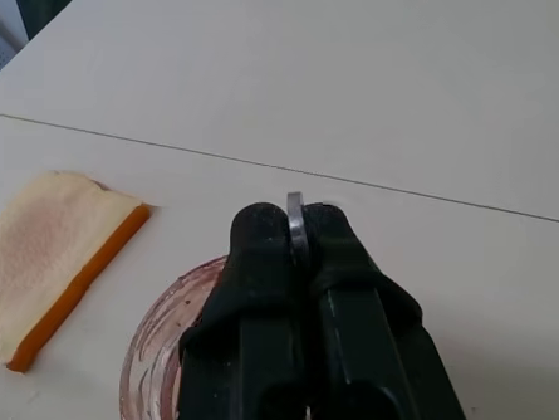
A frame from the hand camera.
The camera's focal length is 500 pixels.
**Question:** Determine the distance from point 89,8 to point 343,302.
(A) 0.643 m
(B) 1.945 m
(C) 0.930 m
(D) 1.345 m
**Answer:** A

**Question:** how far point 67,216 from point 82,286
(A) 0.040 m
(B) 0.057 m
(C) 0.020 m
(D) 0.028 m
**Answer:** B

**Question:** In this picture, how far from the camera is point 89,8?
(A) 2.348 m
(B) 1.183 m
(C) 0.300 m
(D) 0.596 m
**Answer:** D

**Question:** What depth does the camera see point 82,286 at?
(A) 0.270 m
(B) 0.124 m
(C) 1.276 m
(D) 0.587 m
**Answer:** A

